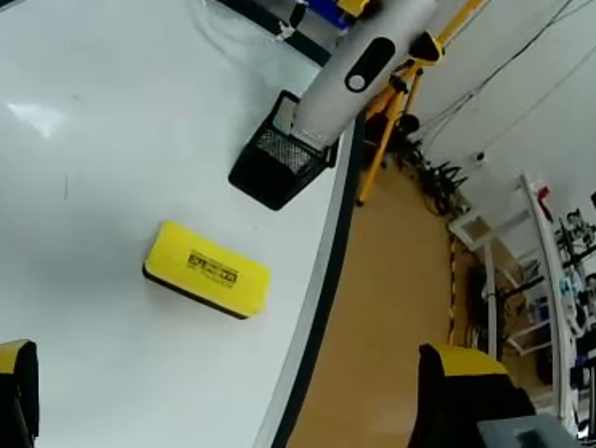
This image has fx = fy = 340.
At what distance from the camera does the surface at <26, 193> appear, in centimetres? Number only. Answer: 22.7
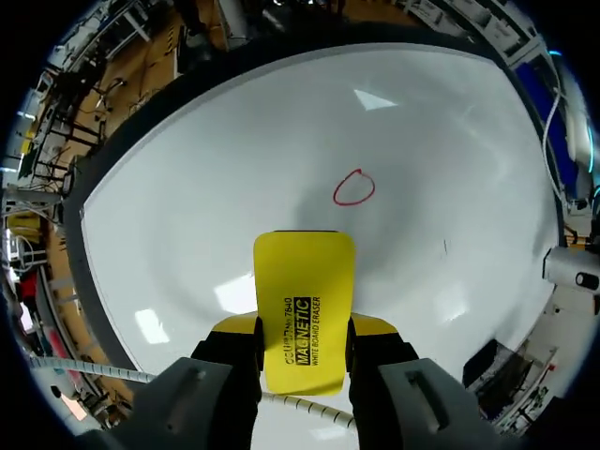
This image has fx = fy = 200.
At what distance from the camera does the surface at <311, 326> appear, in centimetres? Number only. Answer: 8.5
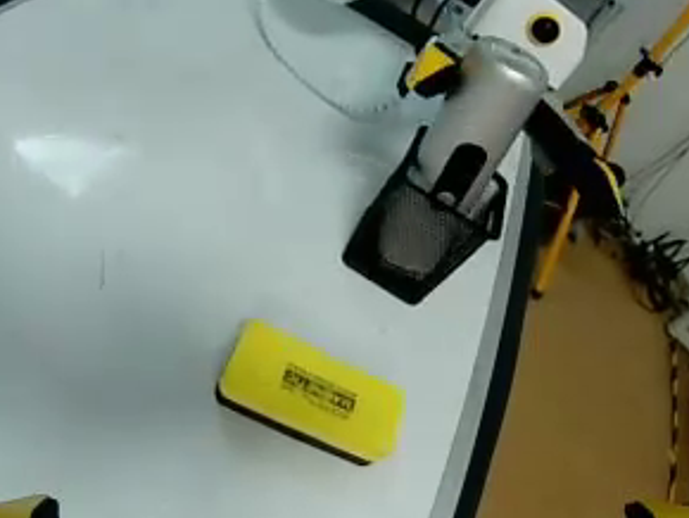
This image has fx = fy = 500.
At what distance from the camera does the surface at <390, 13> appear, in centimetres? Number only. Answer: 70.3
